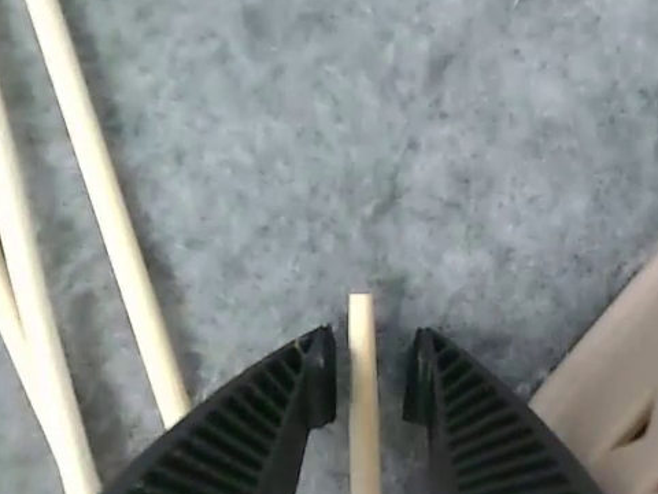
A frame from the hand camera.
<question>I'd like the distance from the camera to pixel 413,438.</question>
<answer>Somewhere near 13.5 centimetres.</answer>
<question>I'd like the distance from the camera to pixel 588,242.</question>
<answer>Somewhere near 13.3 centimetres.</answer>
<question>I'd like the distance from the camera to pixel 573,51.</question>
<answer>Somewhere near 13.2 centimetres.</answer>
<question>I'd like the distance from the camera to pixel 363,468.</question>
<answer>Somewhere near 13.0 centimetres.</answer>
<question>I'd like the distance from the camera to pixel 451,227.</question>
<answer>Somewhere near 13.5 centimetres.</answer>
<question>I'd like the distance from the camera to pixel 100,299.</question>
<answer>Somewhere near 13.8 centimetres.</answer>
